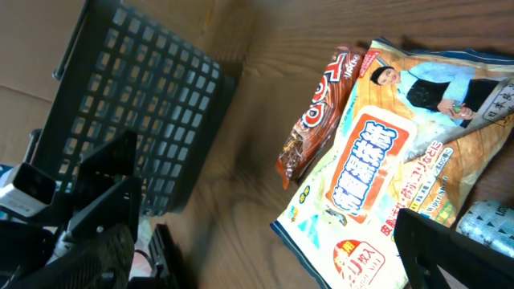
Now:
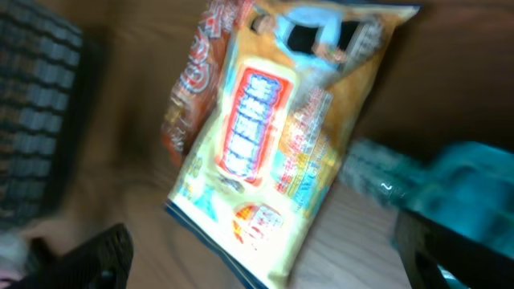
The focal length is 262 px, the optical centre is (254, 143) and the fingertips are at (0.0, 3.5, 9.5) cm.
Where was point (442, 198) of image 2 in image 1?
out of view
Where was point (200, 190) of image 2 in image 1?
[304, 215]
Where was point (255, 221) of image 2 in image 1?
[355, 256]
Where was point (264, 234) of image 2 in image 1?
[362, 270]
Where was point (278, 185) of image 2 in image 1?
[382, 225]
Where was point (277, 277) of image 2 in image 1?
out of view
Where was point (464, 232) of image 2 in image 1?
out of view
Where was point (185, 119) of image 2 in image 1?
[298, 149]
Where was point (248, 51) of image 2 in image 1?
[366, 99]
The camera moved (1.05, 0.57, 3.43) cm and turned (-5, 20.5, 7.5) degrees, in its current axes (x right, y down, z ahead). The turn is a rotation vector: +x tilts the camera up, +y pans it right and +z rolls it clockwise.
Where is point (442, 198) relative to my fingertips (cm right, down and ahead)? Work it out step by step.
Match in image 1: out of view, so can't triangulate
Depth by eye ~ 12.2 cm
Right of the camera ~ 8.9 cm
Down from the camera ~ 2.6 cm
From the fingertips = (right, down, depth) - fingertips = (8.9, 2.6, 12.2) - (0.0, 3.5, 9.5) = (8.9, -0.9, 2.7) cm
Between the fingers? no
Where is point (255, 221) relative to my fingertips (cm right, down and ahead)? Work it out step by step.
Match in image 1: (355, 256)
Lens distortion: small, but there's too little parallax to triangulate reliably
Depth by eye ~ 19.0 cm
Right of the camera = (x - centre x) * depth / focal length = (255 - 254) * 19.0 / 262 = 0.1 cm
Down from the camera = (y - centre y) * depth / focal length = (221 - 143) * 19.0 / 262 = 5.7 cm
From the fingertips = (right, down, depth) - fingertips = (0.1, 5.7, 19.0) - (0.0, 3.5, 9.5) = (0.1, 2.2, 9.5) cm
Between the fingers? no
